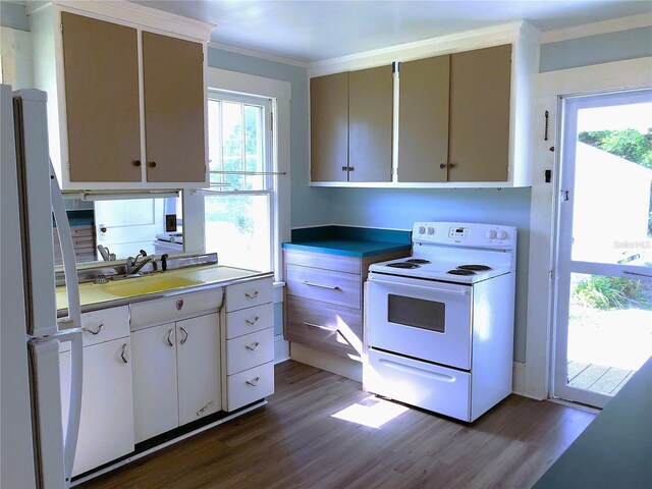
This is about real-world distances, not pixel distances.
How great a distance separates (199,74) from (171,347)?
1.56 meters

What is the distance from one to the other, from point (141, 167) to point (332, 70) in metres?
1.74

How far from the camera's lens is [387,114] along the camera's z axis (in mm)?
3641

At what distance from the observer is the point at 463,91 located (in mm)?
3256

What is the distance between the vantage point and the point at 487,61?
10.3 feet

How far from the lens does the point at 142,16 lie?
9.16ft

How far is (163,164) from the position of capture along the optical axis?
2975mm

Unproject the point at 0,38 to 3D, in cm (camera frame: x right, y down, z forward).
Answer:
(-160, -101, 262)

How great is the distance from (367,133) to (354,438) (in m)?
2.03

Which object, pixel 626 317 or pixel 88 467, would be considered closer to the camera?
pixel 88 467

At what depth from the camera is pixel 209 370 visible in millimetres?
2982

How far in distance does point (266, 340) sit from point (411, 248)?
1.28m

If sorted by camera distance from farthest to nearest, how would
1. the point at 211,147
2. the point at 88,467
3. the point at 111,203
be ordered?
the point at 211,147
the point at 111,203
the point at 88,467

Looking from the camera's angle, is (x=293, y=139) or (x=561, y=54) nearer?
(x=561, y=54)

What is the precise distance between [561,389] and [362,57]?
2577 millimetres

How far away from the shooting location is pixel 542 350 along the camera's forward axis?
334 cm

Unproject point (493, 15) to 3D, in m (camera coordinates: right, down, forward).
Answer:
(0.90, -1.23, 2.88)

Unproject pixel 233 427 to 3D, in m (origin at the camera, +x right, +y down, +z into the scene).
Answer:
(-0.53, 1.04, 3.04)

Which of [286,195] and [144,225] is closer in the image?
[144,225]

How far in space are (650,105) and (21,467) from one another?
3297 millimetres

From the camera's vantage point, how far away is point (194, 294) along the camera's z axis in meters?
2.83

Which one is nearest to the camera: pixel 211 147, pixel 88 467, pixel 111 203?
pixel 88 467

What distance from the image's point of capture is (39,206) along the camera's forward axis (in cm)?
124
